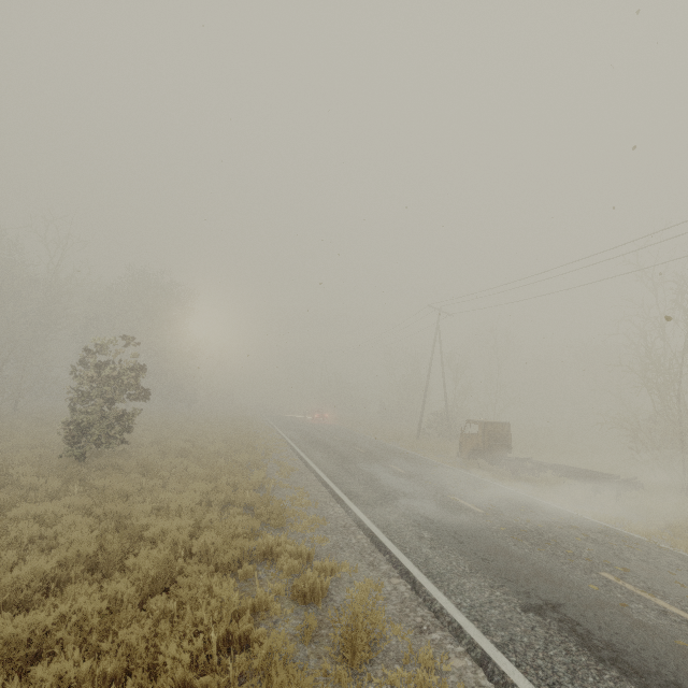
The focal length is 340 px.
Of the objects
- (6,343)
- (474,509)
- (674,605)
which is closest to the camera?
(674,605)

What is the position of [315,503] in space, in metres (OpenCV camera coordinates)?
(-0.85, 4.76, 10.27)

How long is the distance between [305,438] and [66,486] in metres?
15.3

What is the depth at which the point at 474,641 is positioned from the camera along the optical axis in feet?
15.6

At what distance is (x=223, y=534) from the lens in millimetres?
7172

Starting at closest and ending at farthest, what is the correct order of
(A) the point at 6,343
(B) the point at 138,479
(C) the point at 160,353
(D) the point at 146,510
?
1. (D) the point at 146,510
2. (B) the point at 138,479
3. (A) the point at 6,343
4. (C) the point at 160,353

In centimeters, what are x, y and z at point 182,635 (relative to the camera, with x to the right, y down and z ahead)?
(-207, 374, 441)

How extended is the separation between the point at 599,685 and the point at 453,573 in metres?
2.64

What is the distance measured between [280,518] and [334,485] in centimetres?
402

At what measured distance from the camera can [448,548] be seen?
7523mm

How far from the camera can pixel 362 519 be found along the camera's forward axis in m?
9.14

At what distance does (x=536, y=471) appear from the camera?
16.7m

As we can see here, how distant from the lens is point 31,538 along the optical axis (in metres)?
6.92

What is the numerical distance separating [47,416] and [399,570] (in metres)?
28.3

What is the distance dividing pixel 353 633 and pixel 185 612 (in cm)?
254

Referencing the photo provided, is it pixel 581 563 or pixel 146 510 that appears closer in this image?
pixel 581 563

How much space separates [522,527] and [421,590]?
4.57 metres

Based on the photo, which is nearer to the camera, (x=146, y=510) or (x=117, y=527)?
(x=117, y=527)

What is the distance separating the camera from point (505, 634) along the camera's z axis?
4.88m

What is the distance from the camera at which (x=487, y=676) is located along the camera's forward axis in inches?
169

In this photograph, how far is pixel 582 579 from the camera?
6445 millimetres

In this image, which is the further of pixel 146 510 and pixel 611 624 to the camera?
pixel 146 510
